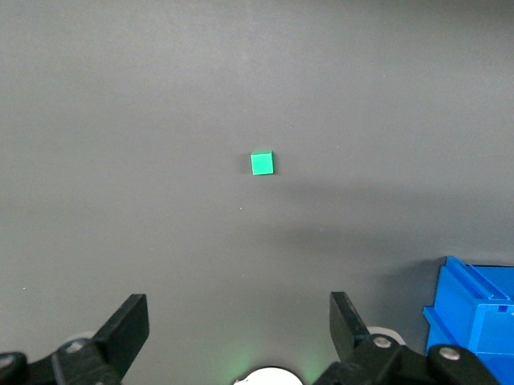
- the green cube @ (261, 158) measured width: 3.6cm
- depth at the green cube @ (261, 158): 53.5cm
